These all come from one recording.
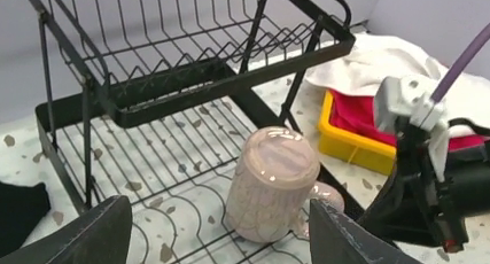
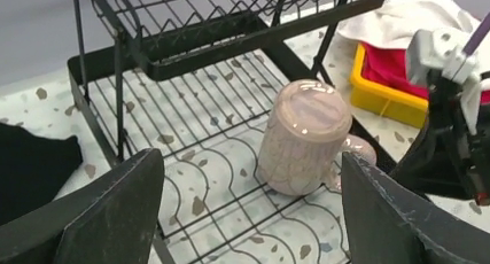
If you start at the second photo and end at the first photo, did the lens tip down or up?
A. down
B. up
B. up

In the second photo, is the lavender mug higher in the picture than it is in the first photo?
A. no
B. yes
B. yes

